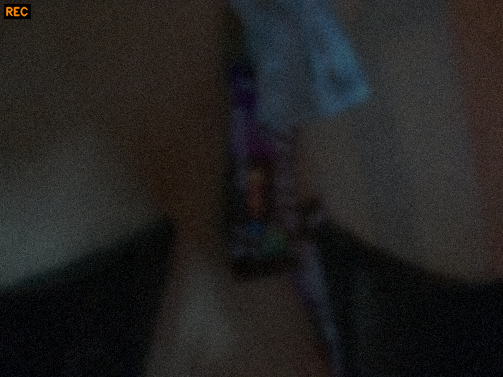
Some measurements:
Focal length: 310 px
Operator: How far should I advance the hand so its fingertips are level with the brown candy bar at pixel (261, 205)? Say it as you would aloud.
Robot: One inch.
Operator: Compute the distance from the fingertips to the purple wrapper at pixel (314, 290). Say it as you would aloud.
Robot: Four inches.
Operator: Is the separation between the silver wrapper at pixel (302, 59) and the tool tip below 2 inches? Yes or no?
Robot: No.
